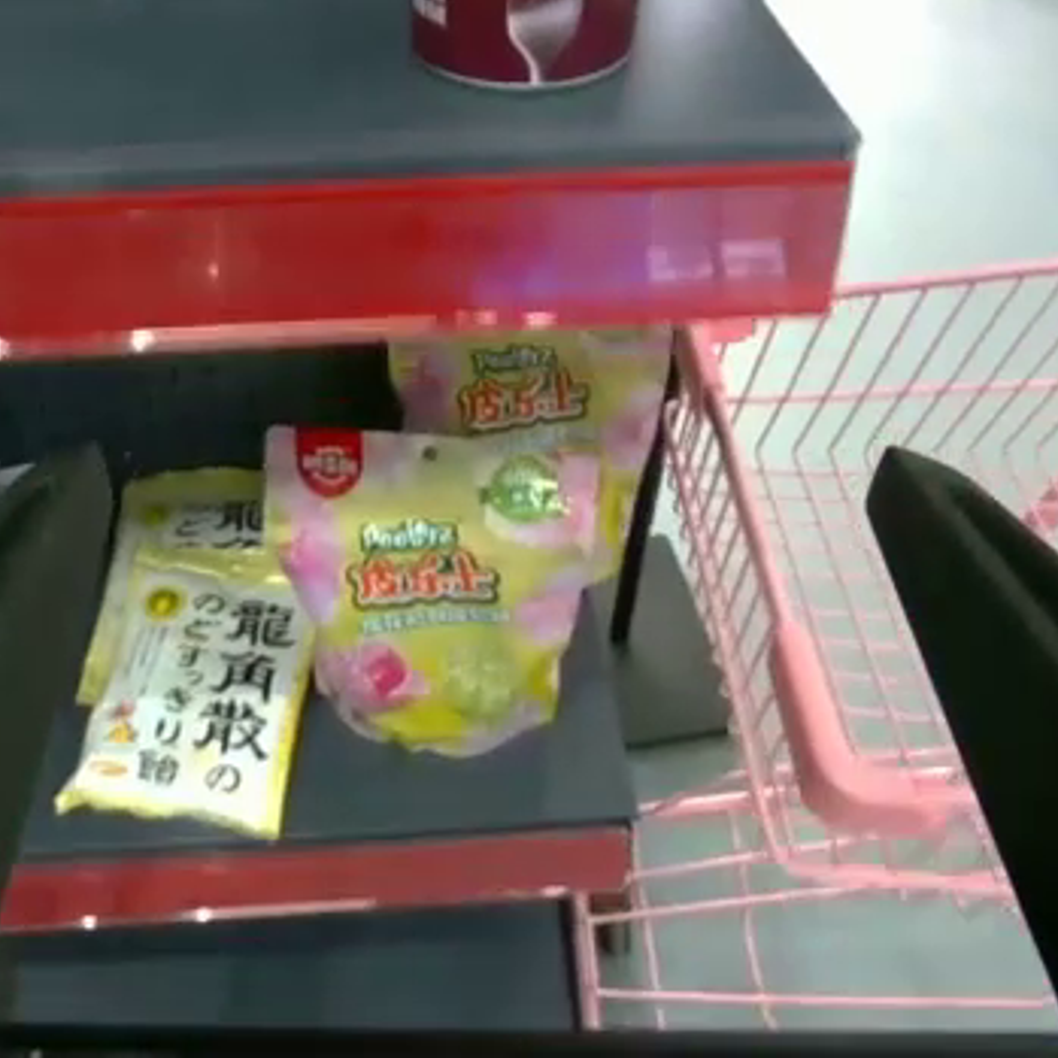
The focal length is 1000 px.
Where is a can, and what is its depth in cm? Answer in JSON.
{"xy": [522, 28], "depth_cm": 26.1}
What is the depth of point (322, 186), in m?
0.251
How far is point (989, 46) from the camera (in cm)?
256.8
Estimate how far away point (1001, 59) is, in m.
2.512
